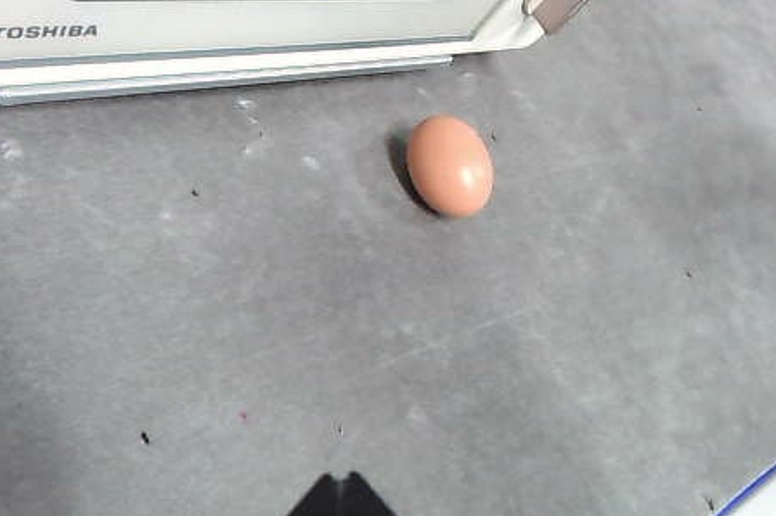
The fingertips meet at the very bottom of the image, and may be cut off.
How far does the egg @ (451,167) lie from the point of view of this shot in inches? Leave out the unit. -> 16.6
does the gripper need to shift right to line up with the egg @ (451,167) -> yep
